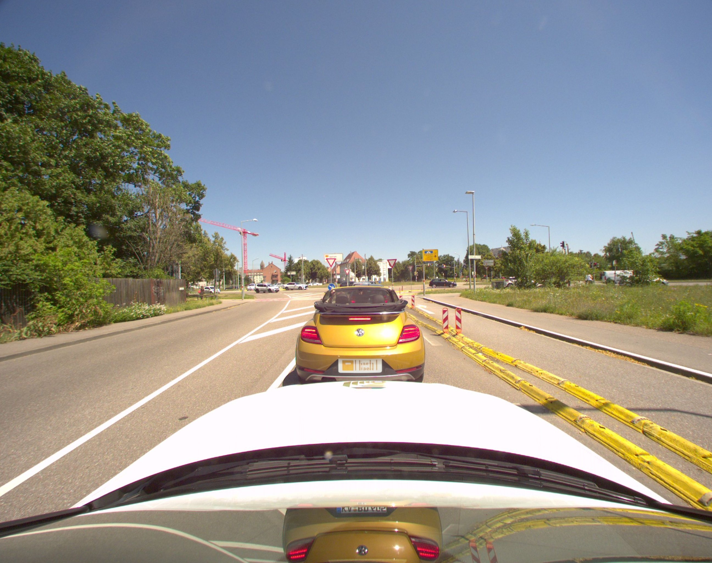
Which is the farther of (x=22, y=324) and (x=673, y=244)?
(x=673, y=244)

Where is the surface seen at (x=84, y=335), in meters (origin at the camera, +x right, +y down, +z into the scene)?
(-9.29, 1.84, 8.96)

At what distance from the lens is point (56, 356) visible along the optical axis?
6.58m

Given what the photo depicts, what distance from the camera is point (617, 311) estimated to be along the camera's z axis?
8298mm

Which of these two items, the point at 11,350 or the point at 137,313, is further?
the point at 137,313

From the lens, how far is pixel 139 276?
1593cm

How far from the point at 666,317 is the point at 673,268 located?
62889mm

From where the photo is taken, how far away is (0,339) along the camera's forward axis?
7.81 meters

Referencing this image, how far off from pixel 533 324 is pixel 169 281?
19.4 meters

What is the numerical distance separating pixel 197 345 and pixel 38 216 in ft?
37.9

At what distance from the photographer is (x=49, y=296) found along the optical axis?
9.65m

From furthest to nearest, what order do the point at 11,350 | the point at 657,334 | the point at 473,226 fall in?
the point at 473,226, the point at 11,350, the point at 657,334

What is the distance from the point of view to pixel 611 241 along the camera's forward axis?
2851 inches

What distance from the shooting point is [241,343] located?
22.3 feet

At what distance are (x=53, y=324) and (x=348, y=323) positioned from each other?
11283 millimetres

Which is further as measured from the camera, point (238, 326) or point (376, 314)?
point (238, 326)

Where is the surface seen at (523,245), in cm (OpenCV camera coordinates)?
(1397, -294, 2286)

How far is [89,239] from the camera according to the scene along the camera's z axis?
40.8ft

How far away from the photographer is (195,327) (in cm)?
1039

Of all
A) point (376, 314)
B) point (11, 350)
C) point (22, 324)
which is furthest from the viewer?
point (22, 324)

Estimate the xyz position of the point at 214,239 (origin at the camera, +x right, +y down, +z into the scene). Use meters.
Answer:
(-20.03, -5.37, 36.31)

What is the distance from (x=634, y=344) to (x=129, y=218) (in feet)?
91.7

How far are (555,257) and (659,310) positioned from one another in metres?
16.7
